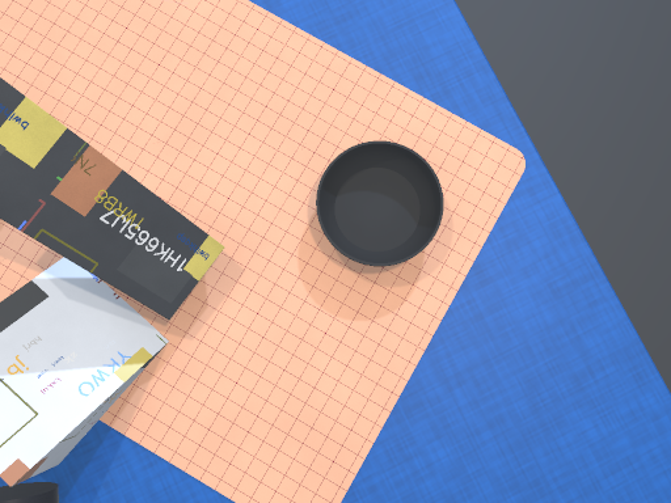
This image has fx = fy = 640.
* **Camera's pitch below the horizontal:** 82°
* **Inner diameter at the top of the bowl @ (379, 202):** 91 millimetres
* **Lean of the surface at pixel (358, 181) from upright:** 89°
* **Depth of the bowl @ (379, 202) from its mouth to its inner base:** 25 millimetres
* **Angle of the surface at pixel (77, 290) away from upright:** 59°
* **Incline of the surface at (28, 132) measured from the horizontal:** 44°
